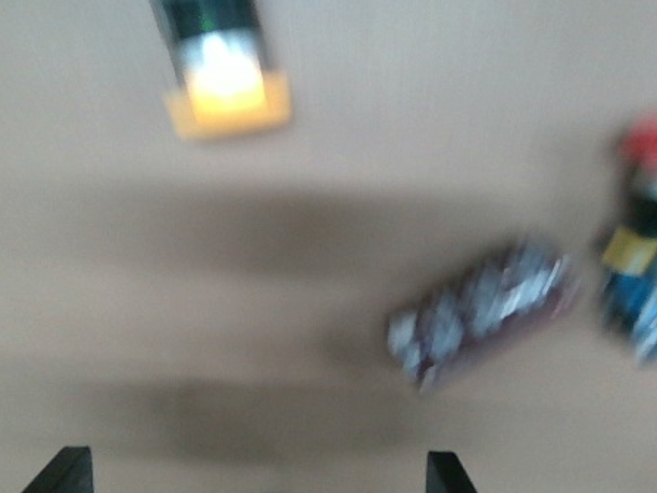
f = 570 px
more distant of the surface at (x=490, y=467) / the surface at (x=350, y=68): surface at (x=490, y=467)
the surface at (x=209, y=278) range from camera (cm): 21.4
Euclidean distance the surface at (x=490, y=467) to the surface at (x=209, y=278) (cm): 14.0
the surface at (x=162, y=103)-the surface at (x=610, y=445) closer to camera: surface at (x=162, y=103)
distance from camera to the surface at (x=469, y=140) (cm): 20.6
